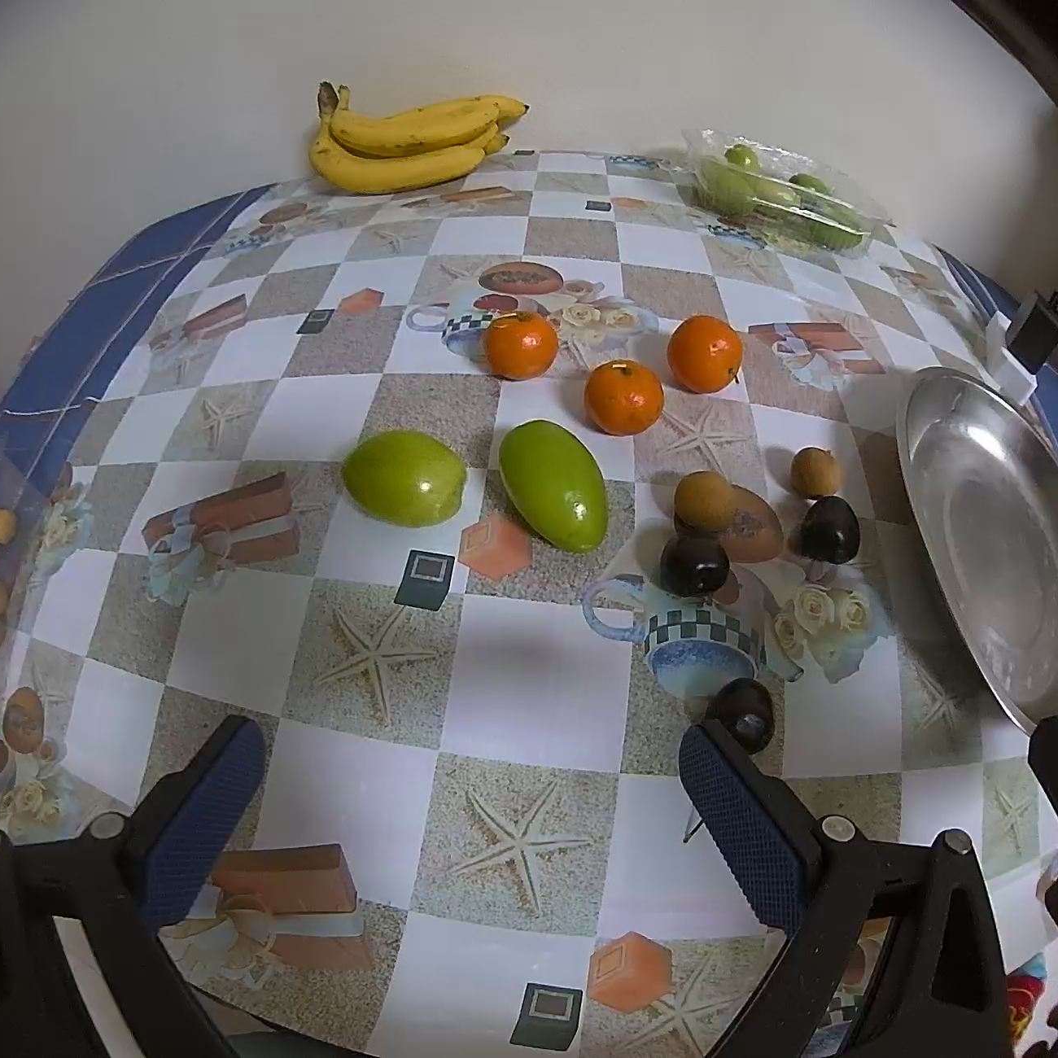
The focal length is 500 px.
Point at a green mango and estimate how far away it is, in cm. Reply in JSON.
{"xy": [551, 475], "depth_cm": 18.1}
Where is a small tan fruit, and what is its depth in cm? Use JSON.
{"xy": [814, 472], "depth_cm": 18.2}
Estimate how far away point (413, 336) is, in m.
0.265
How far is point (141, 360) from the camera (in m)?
0.308
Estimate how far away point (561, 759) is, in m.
0.168
